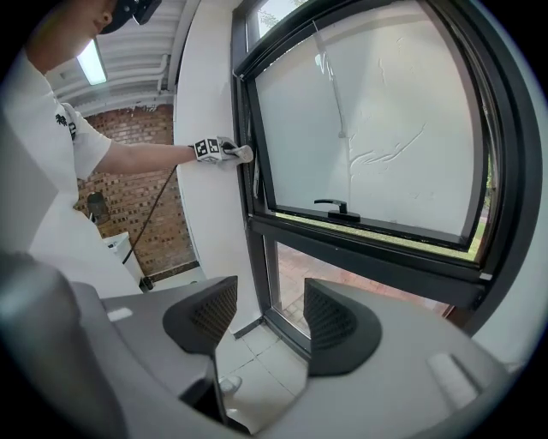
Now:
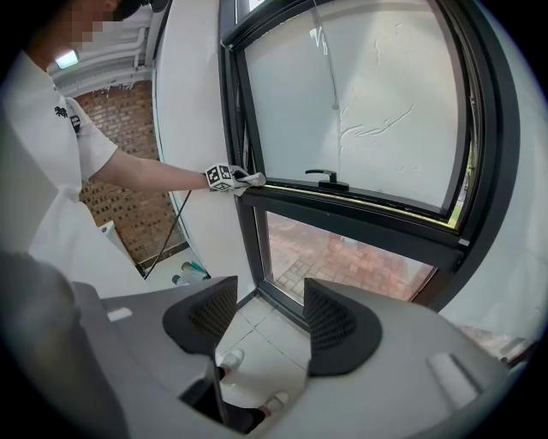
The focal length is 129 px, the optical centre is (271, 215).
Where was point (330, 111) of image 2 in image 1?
[338, 139]
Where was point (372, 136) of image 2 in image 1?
[383, 163]
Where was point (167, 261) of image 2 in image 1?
[176, 277]
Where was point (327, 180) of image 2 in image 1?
[337, 211]
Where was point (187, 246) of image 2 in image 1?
[197, 265]
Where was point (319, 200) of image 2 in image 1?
[330, 234]
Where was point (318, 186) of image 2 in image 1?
[327, 217]
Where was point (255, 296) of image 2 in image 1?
[260, 324]
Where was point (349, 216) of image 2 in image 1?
[360, 252]
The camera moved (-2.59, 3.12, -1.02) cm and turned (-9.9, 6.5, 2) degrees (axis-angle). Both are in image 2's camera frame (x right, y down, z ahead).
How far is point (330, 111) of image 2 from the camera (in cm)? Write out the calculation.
In image 1: (338, 139)
Lens distortion: too large to triangulate
Depth by eye ≈ 33.3 cm
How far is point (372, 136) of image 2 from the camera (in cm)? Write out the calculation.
In image 1: (383, 163)
Lens distortion: too large to triangulate
Depth by eye ≈ 29.0 cm
